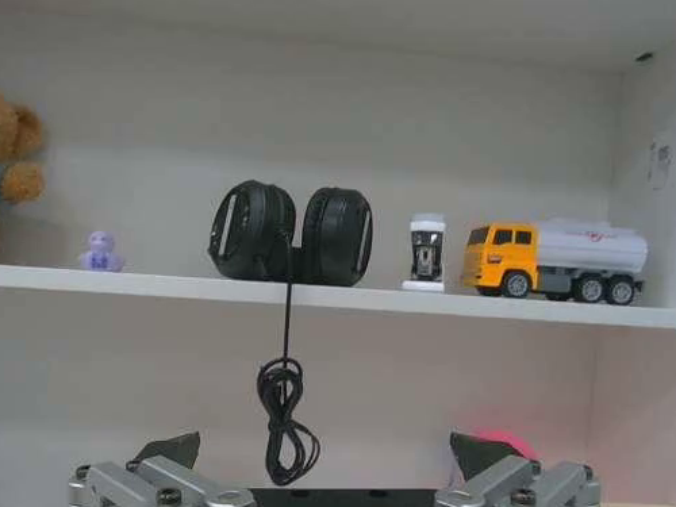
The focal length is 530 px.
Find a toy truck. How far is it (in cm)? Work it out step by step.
Location: (556, 258)
Opposite edges: (464, 254), (643, 267)
Span in pixels = √((643 − 464)² + (267 − 254)²) = 179 px
Actual span ≈ 20.2 cm
Depth = focal length × actual span ÷ span in pixels = 530 × 20.2 ÷ 179 = 59.8 cm
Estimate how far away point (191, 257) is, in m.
0.693
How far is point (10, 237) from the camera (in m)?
0.671
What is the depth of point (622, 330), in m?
0.698
